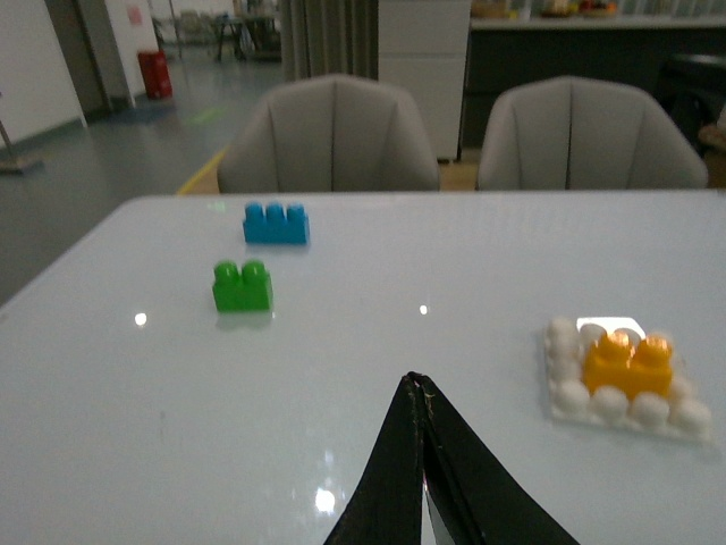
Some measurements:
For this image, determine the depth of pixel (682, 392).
387mm
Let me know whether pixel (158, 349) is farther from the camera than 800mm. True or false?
false
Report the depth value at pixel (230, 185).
995mm
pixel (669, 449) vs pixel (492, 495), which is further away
pixel (669, 449)
